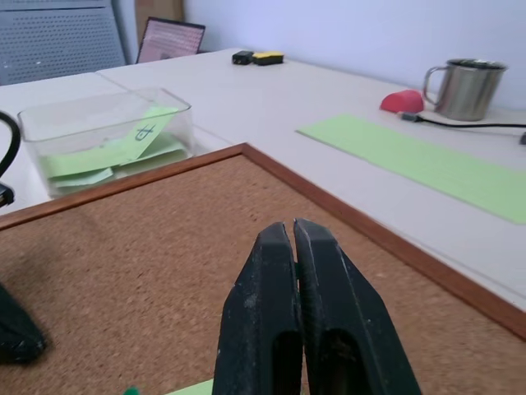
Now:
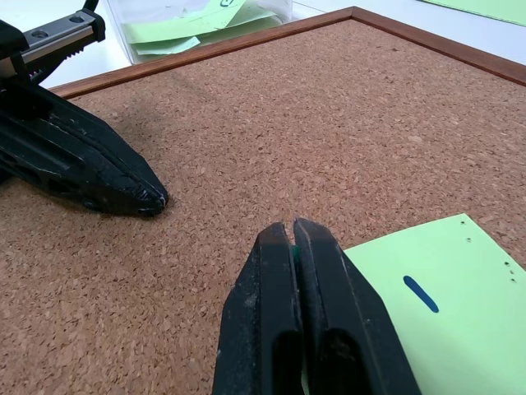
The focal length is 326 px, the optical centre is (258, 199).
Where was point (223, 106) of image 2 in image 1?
[118, 245]
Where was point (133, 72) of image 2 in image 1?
[47, 209]
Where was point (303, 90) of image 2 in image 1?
[186, 228]
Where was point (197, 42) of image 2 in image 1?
[111, 173]
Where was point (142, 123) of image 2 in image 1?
[44, 263]
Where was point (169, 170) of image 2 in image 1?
[59, 312]
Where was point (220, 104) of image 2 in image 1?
[116, 243]
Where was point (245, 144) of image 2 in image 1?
[127, 283]
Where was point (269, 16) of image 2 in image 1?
[177, 149]
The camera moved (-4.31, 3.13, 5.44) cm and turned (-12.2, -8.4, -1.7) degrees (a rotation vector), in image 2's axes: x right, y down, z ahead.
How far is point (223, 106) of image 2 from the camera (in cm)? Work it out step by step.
Same point in image 1: (118, 245)
Lens distortion: small
With the camera's turn undone = (118, 245) rotated by (12.2, 8.4, 1.7) degrees = (172, 171)
Disparity in y = 171 - 106 = 65 px
Pixels from centre = 171 - 199 = -28 px
Depth = (focal length * move down - pixels from centre * move ahead) / disparity = (326 * 3.13 - (-28) * 5.44) / 65 = (1020.38 - (-152.32)) / 65 = 1172.7 / 65 = 18.0 cm
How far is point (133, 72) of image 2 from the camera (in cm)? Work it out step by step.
Same point in image 1: (47, 209)
Lens distortion: small
With the camera's turn undone = (47, 209) rotated by (12.2, 8.4, 1.7) degrees = (107, 136)
Disparity in y = 136 - 72 = 64 px
Pixels from centre = 136 - 199 = -63 px
Depth = (focal length * move down - pixels from centre * move ahead) / disparity = (326 * 3.13 - (-63) * 5.44) / 64 = (1020.38 - (-342.72)) / 64 = 1363.1 / 64 = 21.3 cm
